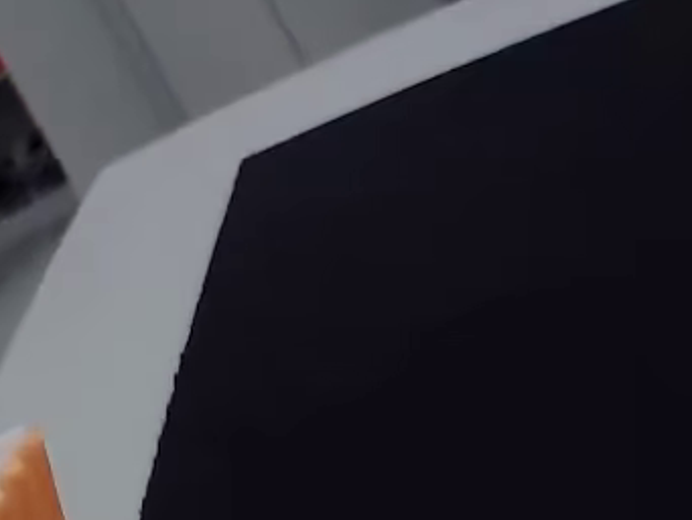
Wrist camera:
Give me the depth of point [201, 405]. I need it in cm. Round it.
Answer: 58 cm
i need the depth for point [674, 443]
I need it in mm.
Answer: 387 mm
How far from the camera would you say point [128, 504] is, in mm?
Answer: 559 mm
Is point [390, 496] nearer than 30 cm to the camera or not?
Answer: no
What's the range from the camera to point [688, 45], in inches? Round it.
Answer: 27 in
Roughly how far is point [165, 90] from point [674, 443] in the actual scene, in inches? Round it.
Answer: 144 in
